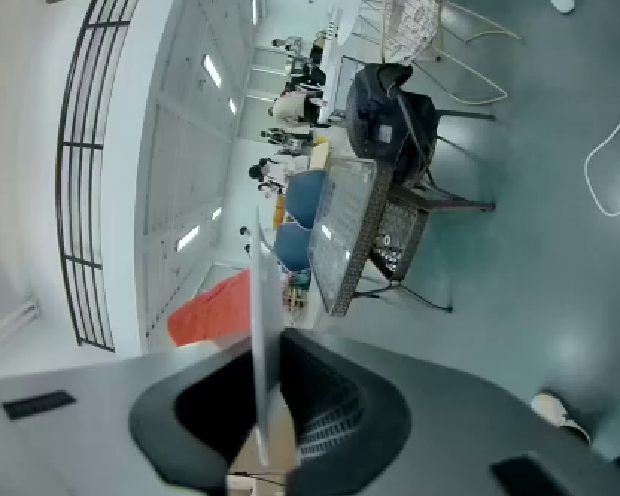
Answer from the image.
Q: From the viewpoint of this shot, is pixel (328,255) under 0.49m away?
[A] Yes
[B] No
A: [B]
Q: Assess if pixel (158,319) is at a larger distance from the camera than pixel (424,170).
[A] No
[B] Yes
A: [B]
Q: From the camera, how far is pixel (190,42)?
[A] 2.304m
[B] 3.873m
[C] 1.370m
A: [A]
Q: the depth at pixel (404,145)?
[A] 1.307m
[B] 0.870m
A: [B]
Q: So how far away from us is pixel (137,79) in this picture?
[A] 1.489m
[B] 0.868m
A: [A]
